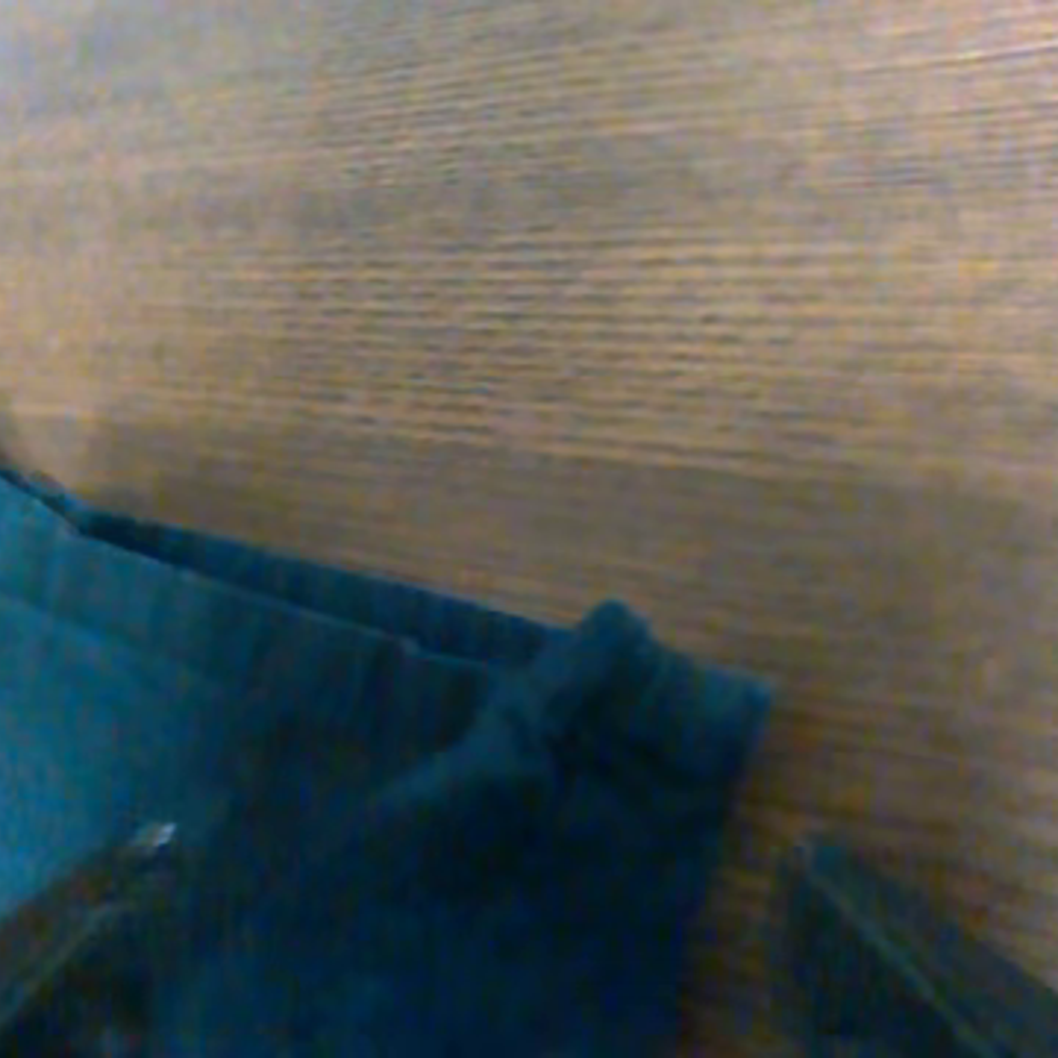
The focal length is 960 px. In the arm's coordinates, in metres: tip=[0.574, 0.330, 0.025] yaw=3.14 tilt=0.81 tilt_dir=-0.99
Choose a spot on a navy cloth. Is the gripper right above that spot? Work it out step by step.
Navy cloth: at (22, 674)
Going straight down, the gripper lands at: (570, 853)
Error right in the image: about -0.110 m
Error up in the image: about 0.024 m
Image right, in the arm's axes = (cos(yaw), sin(yaw)) = (cos(3.14), sin(3.14)) = (-1.000, 0.002)
Image up, in the arm's axes = (-sin(yaw), cos(yaw)) = (-0.002, -1.000)
Move = error right * image right + error up * image up = -0.110 * (-1.000, 0.002) + 0.024 * (-0.002, -1.000) = (0.110, -0.024) m
Goal = tip + move = (0.574, 0.330) + (0.110, -0.024) = (0.684, 0.306) m
Length of the move = sqrt(0.110^2 + (-0.024)^2) = 0.113 m
Lined up (within 0.02 m)? 0.113 >= 0.02, so no
